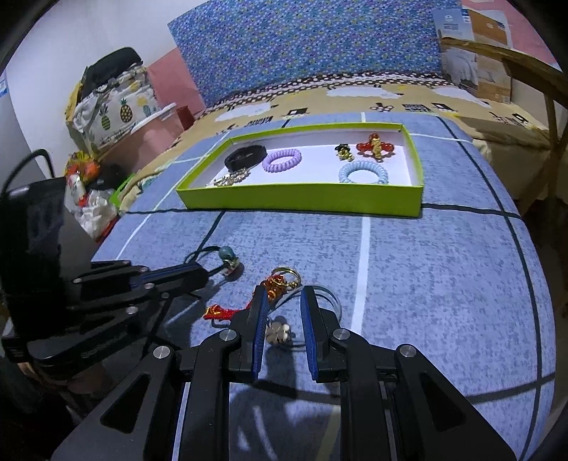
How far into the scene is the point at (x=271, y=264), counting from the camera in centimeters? 17.7 cm
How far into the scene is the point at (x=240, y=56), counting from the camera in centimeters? 103.2 cm
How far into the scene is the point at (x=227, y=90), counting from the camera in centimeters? 124.3 cm
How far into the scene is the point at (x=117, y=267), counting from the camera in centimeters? 14.2 cm
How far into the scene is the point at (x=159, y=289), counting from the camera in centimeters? 13.1 cm
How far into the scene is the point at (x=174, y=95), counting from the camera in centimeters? 125.9 cm
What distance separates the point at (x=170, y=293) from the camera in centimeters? 13.7 cm
